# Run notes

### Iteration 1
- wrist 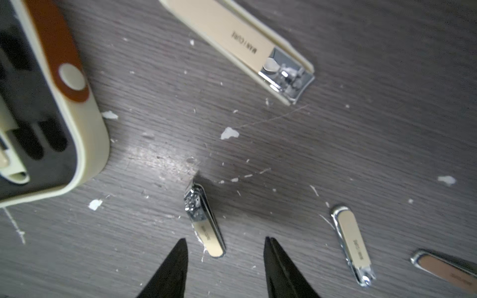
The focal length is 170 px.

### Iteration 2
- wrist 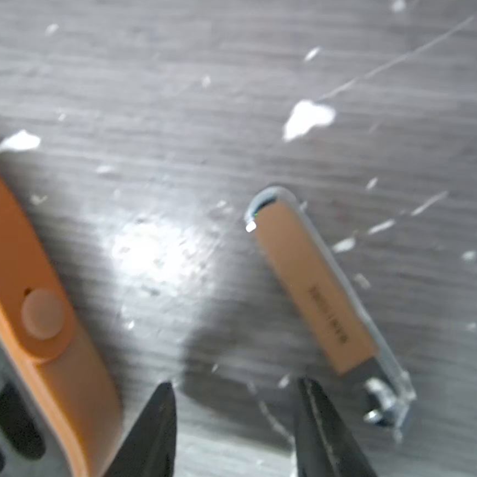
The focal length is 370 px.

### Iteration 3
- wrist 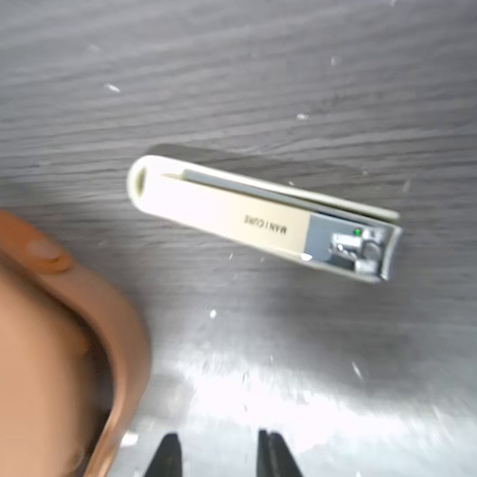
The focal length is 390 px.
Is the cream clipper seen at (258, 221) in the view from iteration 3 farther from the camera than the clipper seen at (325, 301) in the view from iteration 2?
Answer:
Yes
